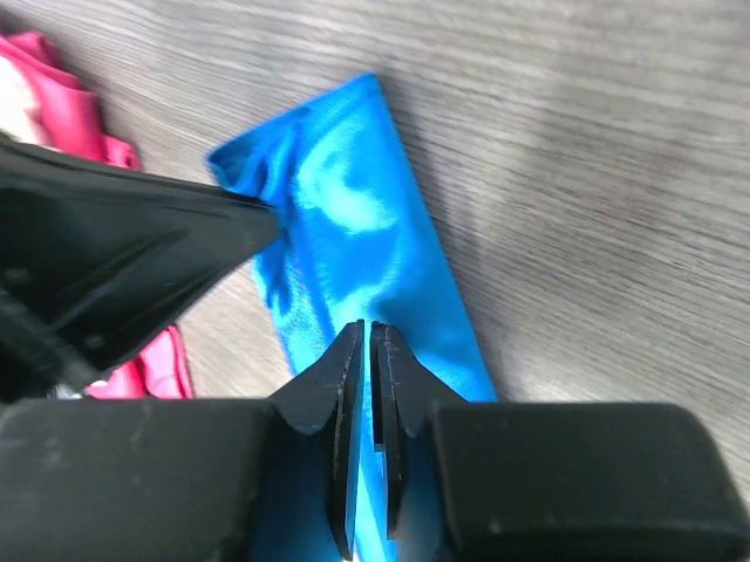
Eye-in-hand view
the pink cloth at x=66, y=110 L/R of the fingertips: left
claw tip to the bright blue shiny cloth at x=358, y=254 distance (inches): 1.1
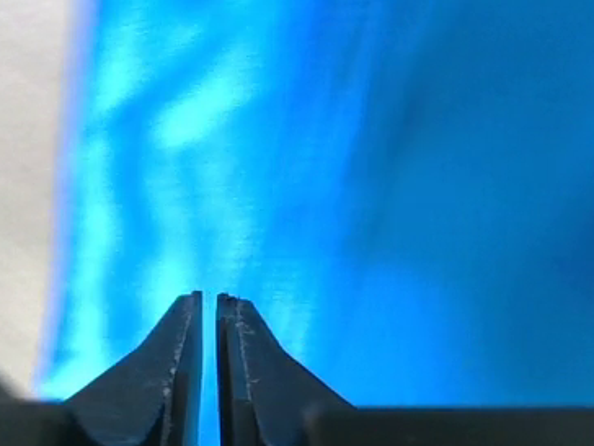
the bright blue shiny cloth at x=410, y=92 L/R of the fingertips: right
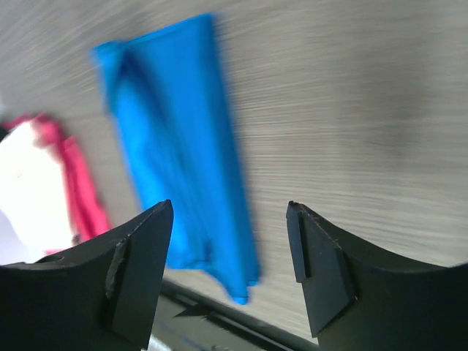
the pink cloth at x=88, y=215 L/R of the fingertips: left
